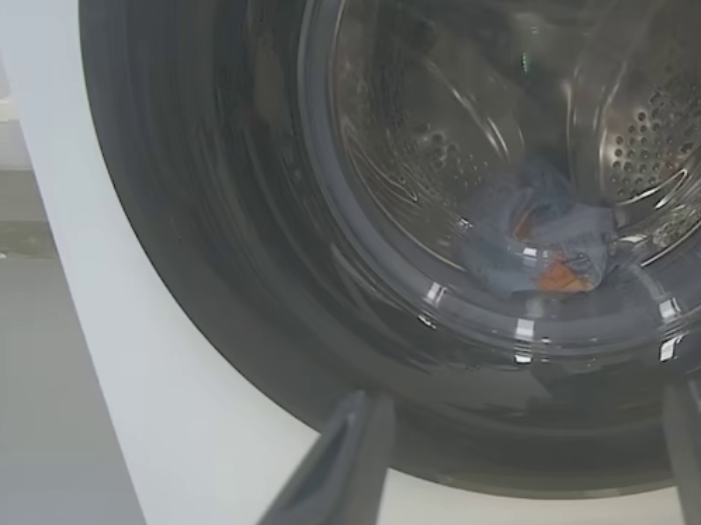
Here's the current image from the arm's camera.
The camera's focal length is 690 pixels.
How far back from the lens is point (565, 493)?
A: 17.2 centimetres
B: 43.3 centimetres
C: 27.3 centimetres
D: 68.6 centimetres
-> B: 43.3 centimetres
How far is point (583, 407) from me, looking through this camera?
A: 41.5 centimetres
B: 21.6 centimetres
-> A: 41.5 centimetres
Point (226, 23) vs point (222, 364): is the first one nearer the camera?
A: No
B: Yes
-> B: Yes
